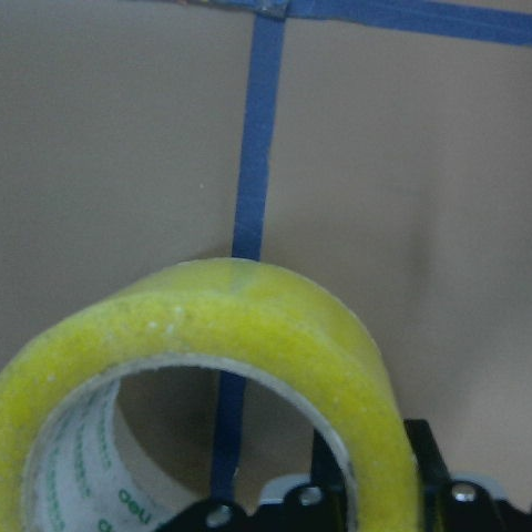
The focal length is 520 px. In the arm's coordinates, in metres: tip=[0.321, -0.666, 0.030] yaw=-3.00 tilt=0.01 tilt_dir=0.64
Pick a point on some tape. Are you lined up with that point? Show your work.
Tape: at (254, 320)
Where the gripper would land: (372, 453)
Offset right in the image ≈ -0.027 m
Offset up in the image ≈ 0.051 m
Image right, in the arm's axes = (cos(yaw), sin(yaw)) = (cos(-3.00), sin(-3.00)) = (-0.990, -0.141)
Image up, in the arm's axes = (-sin(yaw), cos(yaw)) = (0.141, -0.990)
Move = offset right × image right + offset up × image up = -0.027 × (-0.990, -0.141) + 0.051 × (0.141, -0.990) = (0.034, -0.047) m
Target = tip + move = (0.321, -0.666) + (0.034, -0.047) = (0.355, -0.713) m
Distance to move = √(0.034² + (-0.047)²) = 0.058 m
Lined up (within 0.02 m)? 0.058 ≥ 0.02, so no
